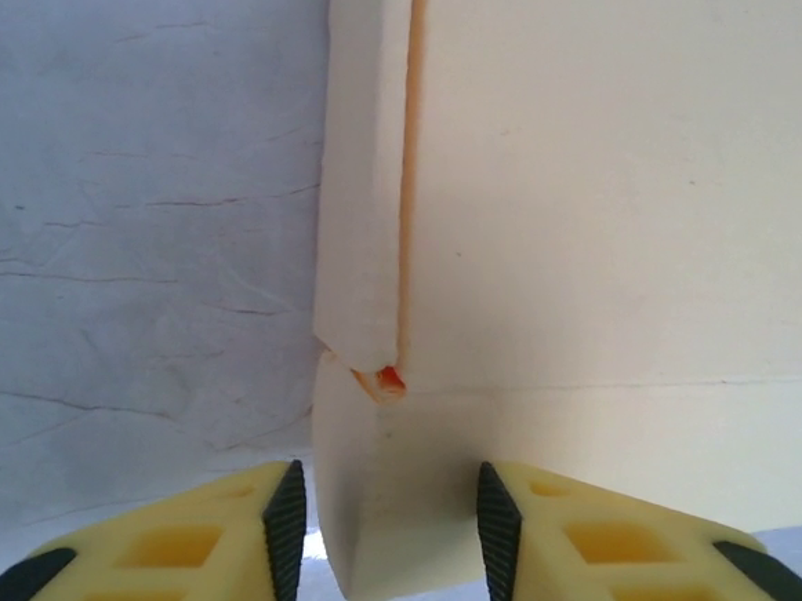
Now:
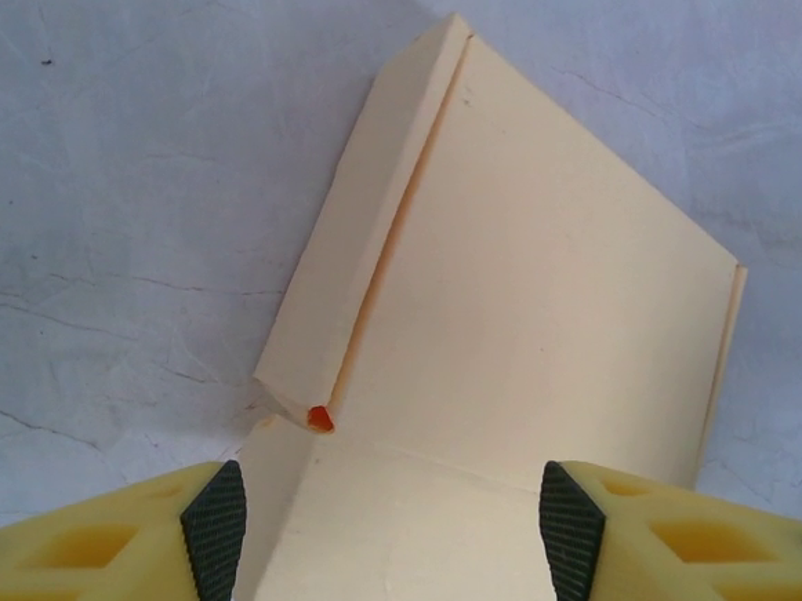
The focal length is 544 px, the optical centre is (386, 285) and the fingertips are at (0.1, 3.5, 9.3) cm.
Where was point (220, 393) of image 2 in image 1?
[297, 323]
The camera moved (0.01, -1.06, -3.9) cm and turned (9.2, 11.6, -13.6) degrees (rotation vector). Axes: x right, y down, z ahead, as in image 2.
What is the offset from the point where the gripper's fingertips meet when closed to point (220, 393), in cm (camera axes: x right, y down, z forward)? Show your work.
Same point in image 1: (297, 323)
Lens distortion: small
Corrected for the turn = (297, 323) rotated by (-9.2, -11.6, 13.6) degrees = (158, 379)
Disparity in x = 158 - 220 = -62 px
Pixels from centre = 158 - 386 = -228 px
Depth = (focal length * move right - pixels from centre * move ahead) / disparity = (544 * 0.01 - (-228) * (-3.9)) / (-62) = (5.44 - 889.2) / (-62) = -883.76 / (-62) = 14.3 cm
Right of the camera = (x - centre x) * depth / focal length = (220 - 386) * 14.3 / 544 = -4.4 cm
Down from the camera = (y - centre y) * depth / focal length = (393 - 285) * 14.3 / 544 = 2.8 cm
From the fingertips = (right, down, depth) - fingertips = (-4.4, 2.8, 14.3) - (0.1, 3.5, 9.3) = (-4.5, -0.7, 5.0) cm
Between the fingers? no
